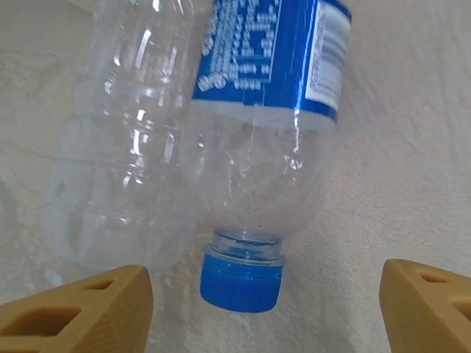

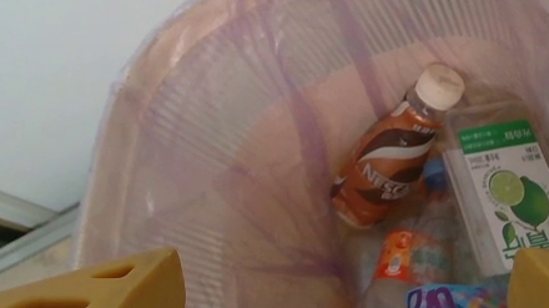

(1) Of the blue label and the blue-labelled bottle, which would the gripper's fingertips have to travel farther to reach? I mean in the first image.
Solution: blue label
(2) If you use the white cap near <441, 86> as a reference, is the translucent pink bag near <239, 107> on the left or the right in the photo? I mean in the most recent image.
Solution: left
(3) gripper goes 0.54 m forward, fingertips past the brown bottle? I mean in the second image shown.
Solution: yes
